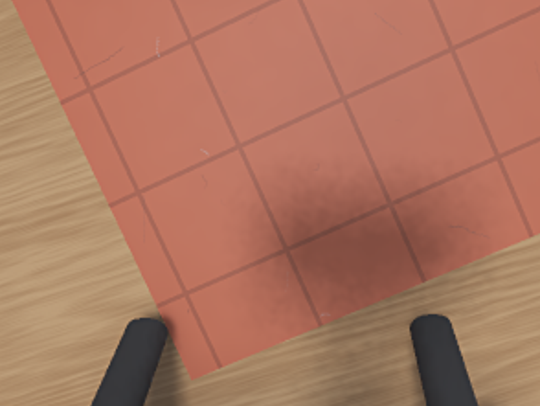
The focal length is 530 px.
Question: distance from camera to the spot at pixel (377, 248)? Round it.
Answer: 0.16m

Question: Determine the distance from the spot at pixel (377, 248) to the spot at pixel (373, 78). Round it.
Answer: 0.05m

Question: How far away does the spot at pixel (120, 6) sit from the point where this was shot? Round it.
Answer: 0.16m

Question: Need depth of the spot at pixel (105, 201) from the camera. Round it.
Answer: 0.17m

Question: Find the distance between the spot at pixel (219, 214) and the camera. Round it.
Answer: 0.17m

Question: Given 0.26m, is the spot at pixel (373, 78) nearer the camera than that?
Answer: Yep

